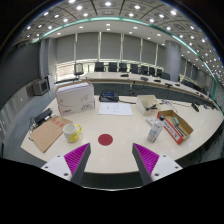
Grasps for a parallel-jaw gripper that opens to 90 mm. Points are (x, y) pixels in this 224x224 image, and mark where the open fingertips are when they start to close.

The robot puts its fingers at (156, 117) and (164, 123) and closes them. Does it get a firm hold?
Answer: Yes

